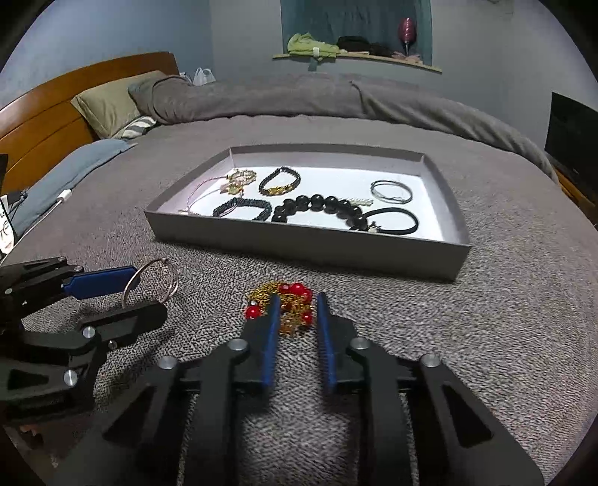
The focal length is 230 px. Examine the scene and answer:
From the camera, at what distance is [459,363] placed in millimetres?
93

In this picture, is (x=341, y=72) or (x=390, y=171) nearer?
(x=390, y=171)

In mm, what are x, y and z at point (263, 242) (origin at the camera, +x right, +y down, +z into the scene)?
(-24, -2, 171)

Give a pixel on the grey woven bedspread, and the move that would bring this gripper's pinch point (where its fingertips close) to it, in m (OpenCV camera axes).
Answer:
(486, 318), offset (0.129, 0.014, -0.017)

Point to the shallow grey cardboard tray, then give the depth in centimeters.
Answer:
[310, 248], 16.2 centimeters

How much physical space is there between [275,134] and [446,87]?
2160 millimetres

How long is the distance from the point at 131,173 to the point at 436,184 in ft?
1.89

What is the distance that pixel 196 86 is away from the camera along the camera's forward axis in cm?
96.8

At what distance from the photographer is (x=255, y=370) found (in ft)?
0.23

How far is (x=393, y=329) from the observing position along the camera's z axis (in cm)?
12.1

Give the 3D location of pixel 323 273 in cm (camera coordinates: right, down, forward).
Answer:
(1.9, 2.0, 16.3)

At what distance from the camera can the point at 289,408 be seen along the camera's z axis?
0.09 metres

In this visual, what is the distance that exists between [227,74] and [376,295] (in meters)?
2.61

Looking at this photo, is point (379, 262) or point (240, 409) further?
point (379, 262)

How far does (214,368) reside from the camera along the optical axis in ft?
0.21

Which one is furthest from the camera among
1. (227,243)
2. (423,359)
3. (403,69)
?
(403,69)

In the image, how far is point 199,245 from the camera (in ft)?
0.65

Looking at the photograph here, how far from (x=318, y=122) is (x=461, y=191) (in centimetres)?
44.6

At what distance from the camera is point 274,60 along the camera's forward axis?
1.70 metres
